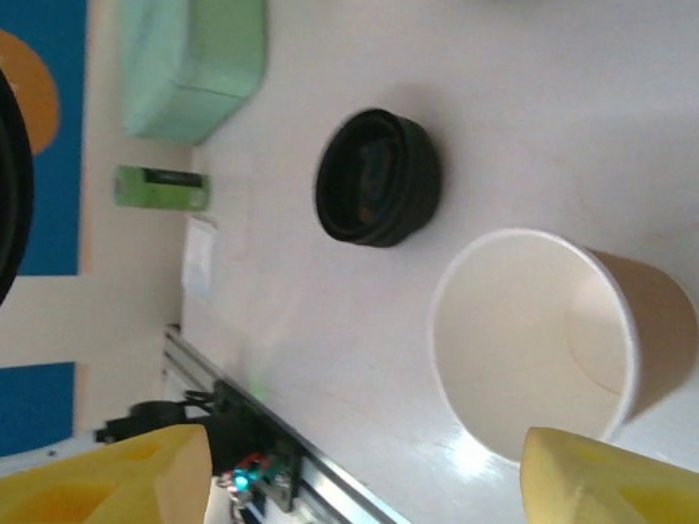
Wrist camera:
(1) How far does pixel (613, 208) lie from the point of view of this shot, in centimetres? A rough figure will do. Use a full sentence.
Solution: Looking through the camera, pixel (613, 208) is about 26 cm away.
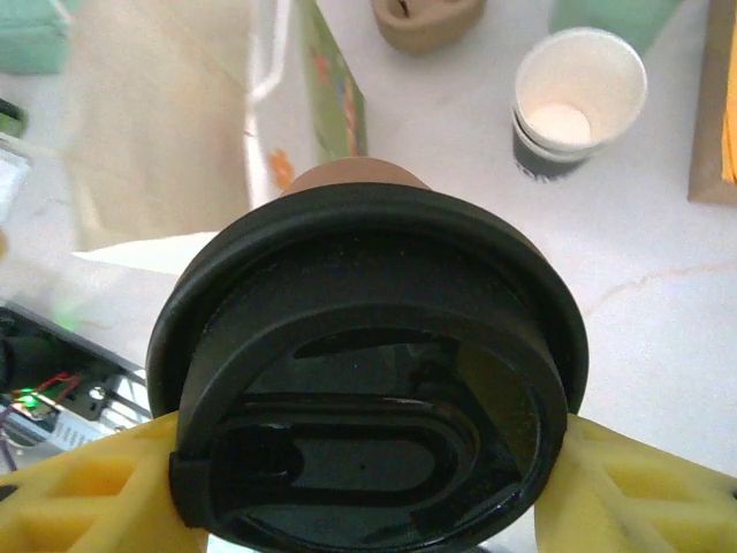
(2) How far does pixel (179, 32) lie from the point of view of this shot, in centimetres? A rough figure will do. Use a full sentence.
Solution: Looking through the camera, pixel (179, 32) is about 35 cm away.
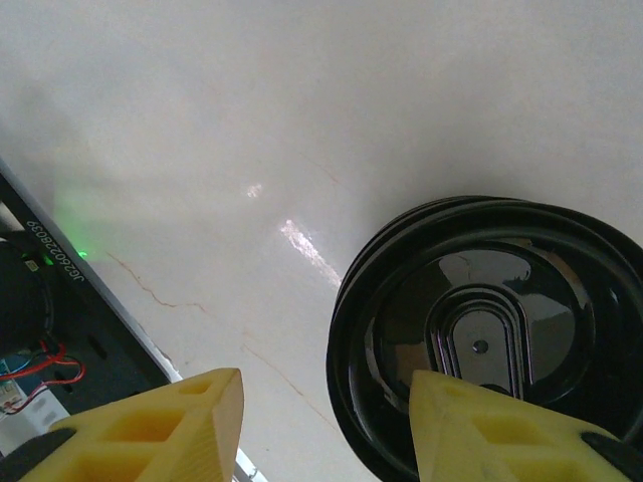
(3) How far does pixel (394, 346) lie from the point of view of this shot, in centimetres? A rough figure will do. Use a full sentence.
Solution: Looking through the camera, pixel (394, 346) is about 13 cm away.
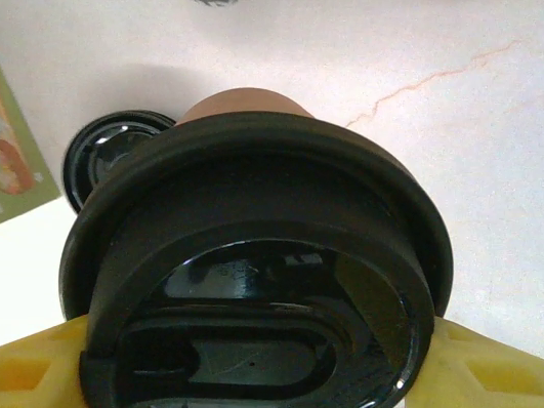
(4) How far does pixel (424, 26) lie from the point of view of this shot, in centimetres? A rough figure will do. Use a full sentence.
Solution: Looking through the camera, pixel (424, 26) is about 28 cm away.
